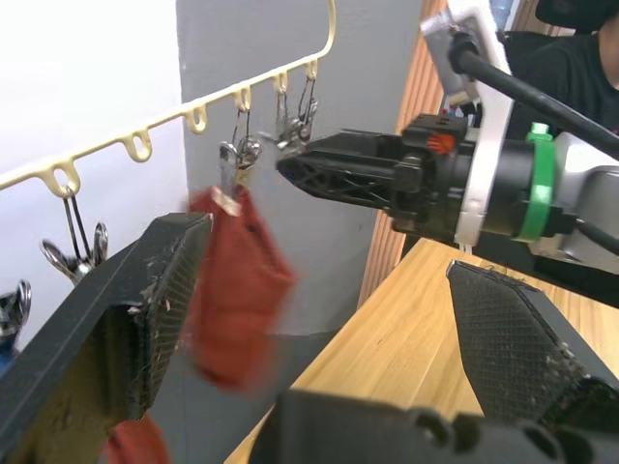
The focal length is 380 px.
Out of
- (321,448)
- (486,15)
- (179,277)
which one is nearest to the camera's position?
(321,448)

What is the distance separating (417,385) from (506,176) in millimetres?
248

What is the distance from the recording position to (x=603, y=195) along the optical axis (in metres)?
0.164

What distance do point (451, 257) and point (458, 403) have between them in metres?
0.238

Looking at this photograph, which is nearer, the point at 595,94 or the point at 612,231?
the point at 612,231

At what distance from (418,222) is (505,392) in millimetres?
119

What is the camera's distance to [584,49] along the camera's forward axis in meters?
0.857

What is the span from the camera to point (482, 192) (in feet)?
0.565

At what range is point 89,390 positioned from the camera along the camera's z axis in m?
0.062

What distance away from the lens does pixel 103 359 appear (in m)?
0.063

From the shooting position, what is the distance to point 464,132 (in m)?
0.181

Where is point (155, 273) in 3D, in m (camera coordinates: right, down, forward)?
(-0.028, 0.008, 0.068)

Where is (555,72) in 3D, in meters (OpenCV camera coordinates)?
(0.572, -0.371, 0.870)

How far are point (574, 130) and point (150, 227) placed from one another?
0.151m

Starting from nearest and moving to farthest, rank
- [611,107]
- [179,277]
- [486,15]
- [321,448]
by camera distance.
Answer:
[321,448] → [179,277] → [486,15] → [611,107]

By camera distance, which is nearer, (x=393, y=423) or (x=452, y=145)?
(x=393, y=423)

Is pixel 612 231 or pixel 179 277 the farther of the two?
pixel 612 231

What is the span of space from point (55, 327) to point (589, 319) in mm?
492

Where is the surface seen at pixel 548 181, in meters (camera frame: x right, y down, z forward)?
(0.108, -0.023, 0.169)

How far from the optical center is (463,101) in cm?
18.8

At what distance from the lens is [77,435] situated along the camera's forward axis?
0.205ft

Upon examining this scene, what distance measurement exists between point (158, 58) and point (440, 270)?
0.793 metres

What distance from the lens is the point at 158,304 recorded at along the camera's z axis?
0.065 meters
